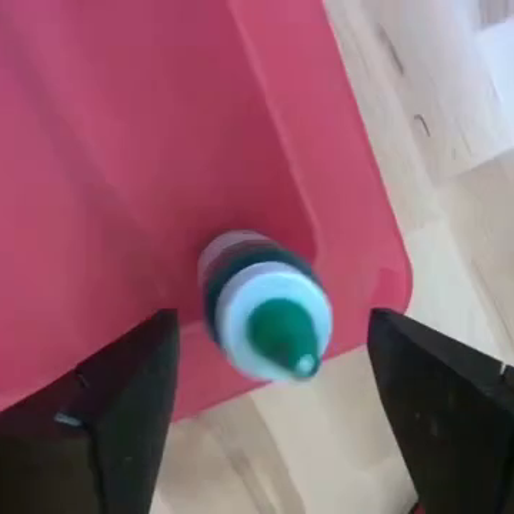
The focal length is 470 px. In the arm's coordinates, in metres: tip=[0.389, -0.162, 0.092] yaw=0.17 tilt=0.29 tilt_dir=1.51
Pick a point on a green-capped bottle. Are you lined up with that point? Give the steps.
Green-capped bottle: pixel (264, 317)
Going straight down, the gripper lands at: (284, 335)
Error right in the picture ≈ -0.004 m
Error up in the picture ≈ 0.004 m
Picture right, in the arm's axes = (cos(yaw), sin(yaw)) = (cos(0.17), sin(0.17)) = (0.986, 0.169)
Picture up, in the arm's axes = (-sin(yaw), cos(yaw)) = (-0.169, 0.986)
Move = error right × picture right + error up × picture up = -0.004 × (0.986, 0.169) + 0.004 × (-0.169, 0.986) = (-0.005, 0.003) m
New position = tip + move = (0.389, -0.162) + (-0.005, 0.003) = (0.384, -0.159) m
Distance to move = √((-0.005)² + 0.003²) = 0.006 m
Lined up (within 0.02 m)? 0.006 < 0.02, so yes
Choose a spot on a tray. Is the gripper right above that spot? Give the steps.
Tray: pixel (0, 186)
Going straight down, the gripper lands at: (284, 335)
Error right in the picture ≈ -0.105 m
Error up in the picture ≈ 0.040 m
Picture right, in the arm's axes = (cos(yaw), sin(yaw)) = (cos(0.17), sin(0.17)) = (0.986, 0.169)
Picture up, in the arm's axes = (-sin(yaw), cos(yaw)) = (-0.169, 0.986)
Move = error right × picture right + error up × picture up = -0.105 × (0.986, 0.169) + 0.040 × (-0.169, 0.986) = (-0.110, 0.022) m
New position = tip + move = (0.389, -0.162) + (-0.110, 0.022) = (0.279, -0.140) m
Distance to move = √((-0.110)² + 0.022²) = 0.112 m
Lined up (within 0.02 m)? 0.112 ≥ 0.02, so no
